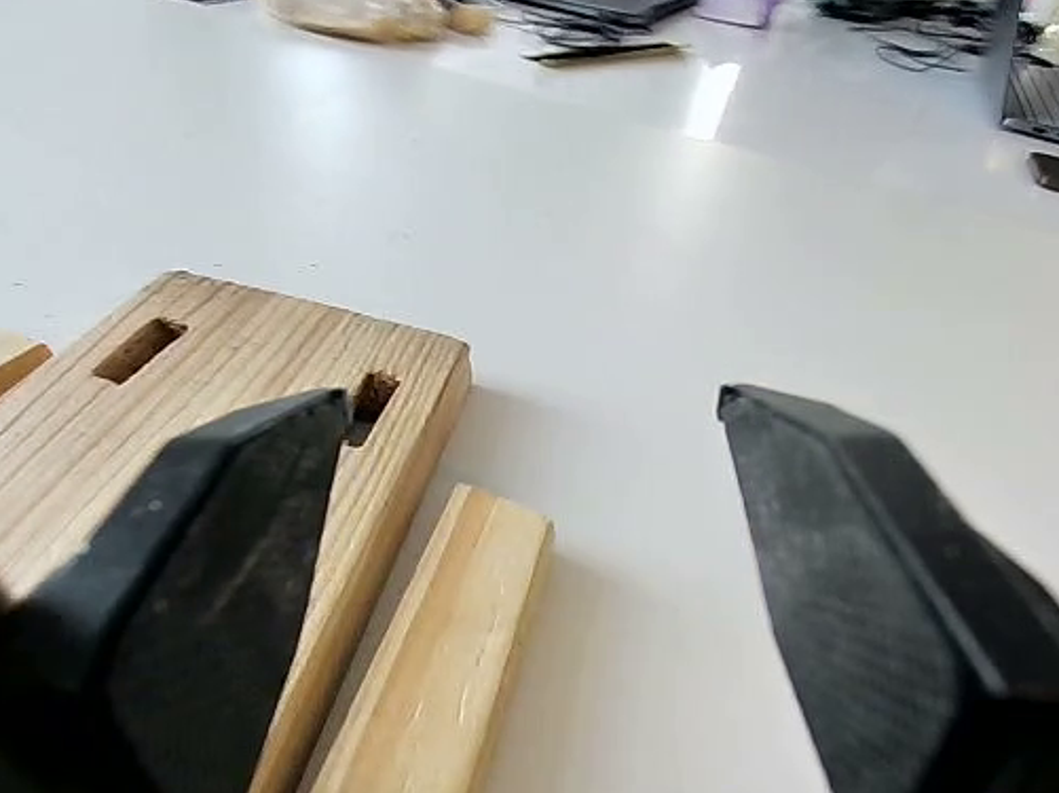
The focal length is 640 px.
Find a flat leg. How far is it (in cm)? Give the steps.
Pixel: (432, 669)
Edges: (374, 655), (495, 716)
Span in the image = √((495 - 374)² + (716 - 655)²) = 136 px
Actual span ≈ 3.1 cm
Distance from the camera = focal length × actual span / span in the image = 640 × 3.1 / 136 = 14.6 cm
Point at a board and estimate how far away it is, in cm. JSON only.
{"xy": [149, 423], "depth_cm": 18.4}
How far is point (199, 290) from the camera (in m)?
0.231
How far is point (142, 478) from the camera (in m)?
0.065
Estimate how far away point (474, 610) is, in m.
0.159
